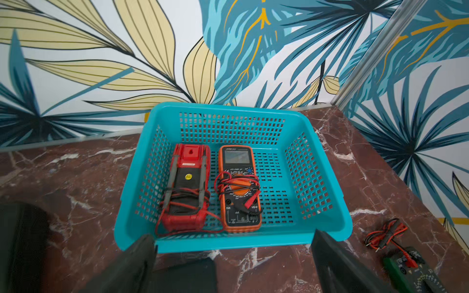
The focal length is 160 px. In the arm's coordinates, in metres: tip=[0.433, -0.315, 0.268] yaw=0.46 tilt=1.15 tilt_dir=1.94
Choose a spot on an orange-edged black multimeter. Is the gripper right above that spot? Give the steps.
Orange-edged black multimeter: pixel (239, 187)
Spot straight below the gripper: (209, 268)
Offset right in the image ~ 0.048 m
Offset up in the image ~ 0.124 m
Image right, in the arm's axes = (cos(yaw), sin(yaw)) = (cos(0.46), sin(0.46)) = (0.896, 0.444)
Image up, in the arm's axes = (-sin(yaw), cos(yaw)) = (-0.444, 0.896)
Move = offset right * image right + offset up * image up = 0.048 * (0.896, 0.444) + 0.124 * (-0.444, 0.896) = (-0.012, 0.132) m
Target = tip + move = (0.433, -0.315) + (-0.012, 0.132) = (0.421, -0.183) m
Distance to move = sqrt((-0.012)**2 + 0.132**2) = 0.133 m
Lined up (within 0.02 m)? 0.133 >= 0.02, so no
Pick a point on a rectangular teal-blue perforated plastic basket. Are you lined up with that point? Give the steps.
Rectangular teal-blue perforated plastic basket: pixel (229, 245)
Spot straight below the gripper: (209, 268)
Offset right in the image ~ 0.021 m
Offset up in the image ~ 0.021 m
Image right, in the arm's axes = (cos(yaw), sin(yaw)) = (cos(0.46), sin(0.46)) = (0.896, 0.444)
Image up, in the arm's axes = (-sin(yaw), cos(yaw)) = (-0.444, 0.896)
Move = offset right * image right + offset up * image up = 0.021 * (0.896, 0.444) + 0.021 * (-0.444, 0.896) = (0.009, 0.028) m
Target = tip + move = (0.433, -0.315) + (0.009, 0.028) = (0.442, -0.287) m
Distance to move = sqrt(0.009**2 + 0.028**2) = 0.029 m
Lined up (within 0.02 m)? 0.029 >= 0.02, so no
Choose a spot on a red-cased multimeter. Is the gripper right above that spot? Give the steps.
Red-cased multimeter: pixel (187, 187)
Spot straight below the gripper: (209, 268)
Offset right in the image ~ -0.051 m
Offset up in the image ~ 0.113 m
Image right, in the arm's axes = (cos(yaw), sin(yaw)) = (cos(0.46), sin(0.46)) = (0.896, 0.444)
Image up, in the arm's axes = (-sin(yaw), cos(yaw)) = (-0.444, 0.896)
Move = offset right * image right + offset up * image up = -0.051 * (0.896, 0.444) + 0.113 * (-0.444, 0.896) = (-0.096, 0.079) m
Target = tip + move = (0.433, -0.315) + (-0.096, 0.079) = (0.337, -0.236) m
Distance to move = sqrt((-0.096)**2 + 0.079**2) = 0.124 m
Lined up (within 0.02 m)? 0.124 >= 0.02, so no
